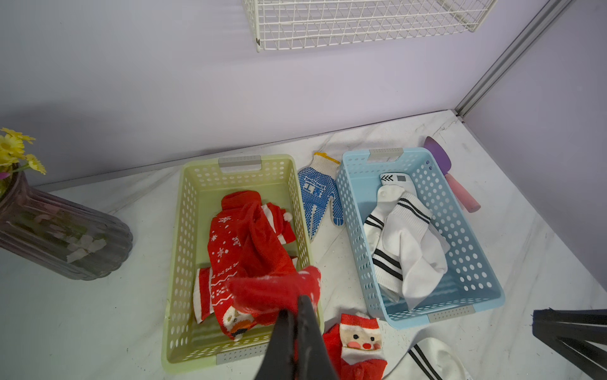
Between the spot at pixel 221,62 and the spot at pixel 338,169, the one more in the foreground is the spot at pixel 221,62.
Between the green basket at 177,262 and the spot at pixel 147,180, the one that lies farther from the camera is the spot at pixel 147,180.
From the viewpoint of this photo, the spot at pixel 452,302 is 36.9 cm away.
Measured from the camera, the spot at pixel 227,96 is 42.1 cm away.
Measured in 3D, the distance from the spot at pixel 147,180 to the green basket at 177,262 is 22.9 cm.
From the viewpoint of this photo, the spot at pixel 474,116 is 68.4 cm away.
